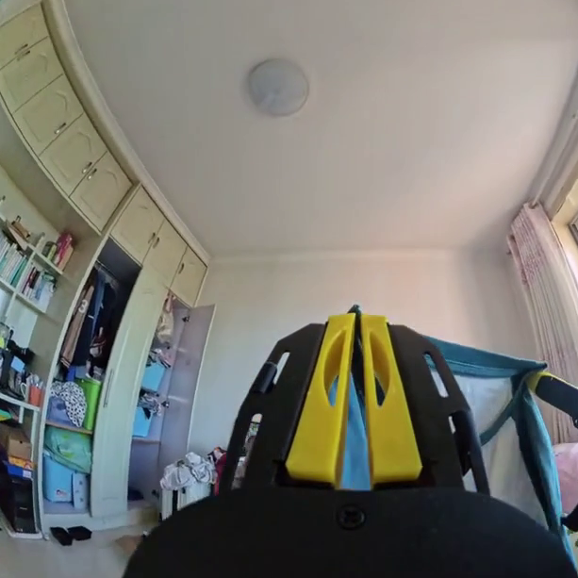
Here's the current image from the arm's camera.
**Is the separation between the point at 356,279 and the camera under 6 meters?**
Yes

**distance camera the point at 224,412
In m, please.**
About 2.67 meters from the camera.

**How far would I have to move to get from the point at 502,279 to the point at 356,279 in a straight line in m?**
Estimated: 1.81 meters.

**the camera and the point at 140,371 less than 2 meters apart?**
No

